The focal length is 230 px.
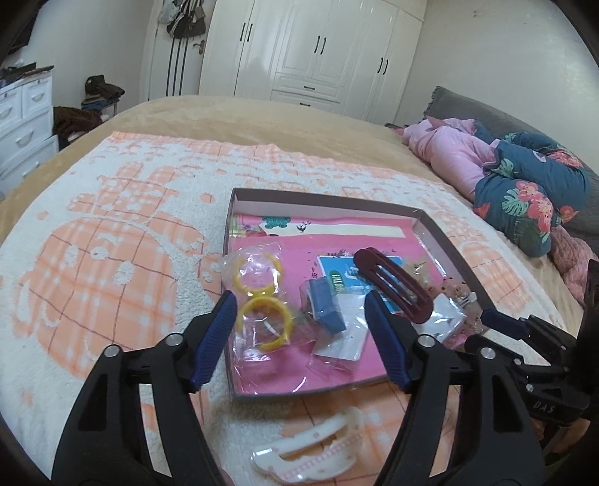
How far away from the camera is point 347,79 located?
215.1 centimetres

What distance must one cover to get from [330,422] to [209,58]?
2.743 metres

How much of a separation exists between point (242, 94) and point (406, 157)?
2.014 m

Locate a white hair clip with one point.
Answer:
[311, 451]

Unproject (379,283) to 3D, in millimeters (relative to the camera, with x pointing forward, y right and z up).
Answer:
(235, 87, -49)

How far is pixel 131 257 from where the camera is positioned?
0.190 m

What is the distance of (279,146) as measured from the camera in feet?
1.805

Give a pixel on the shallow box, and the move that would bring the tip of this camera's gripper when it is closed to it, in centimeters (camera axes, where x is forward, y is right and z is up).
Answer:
(325, 200), offset (17.6, 3.6, 8.6)

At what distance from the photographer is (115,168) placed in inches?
12.22

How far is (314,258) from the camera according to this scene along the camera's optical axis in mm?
258

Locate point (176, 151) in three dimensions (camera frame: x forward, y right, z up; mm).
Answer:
(406, -254, 180)

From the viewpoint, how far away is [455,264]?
0.279 m

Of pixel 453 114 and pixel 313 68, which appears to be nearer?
pixel 453 114

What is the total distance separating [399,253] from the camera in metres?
0.302

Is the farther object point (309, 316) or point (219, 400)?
point (309, 316)

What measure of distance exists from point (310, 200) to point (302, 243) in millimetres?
64

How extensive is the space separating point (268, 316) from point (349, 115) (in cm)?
283.9

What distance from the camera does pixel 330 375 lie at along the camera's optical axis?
0.159 m

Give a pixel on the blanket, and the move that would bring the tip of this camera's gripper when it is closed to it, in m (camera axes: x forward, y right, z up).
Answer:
[112, 262], offset (0.047, -0.191, 0.010)

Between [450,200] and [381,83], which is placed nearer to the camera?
[450,200]
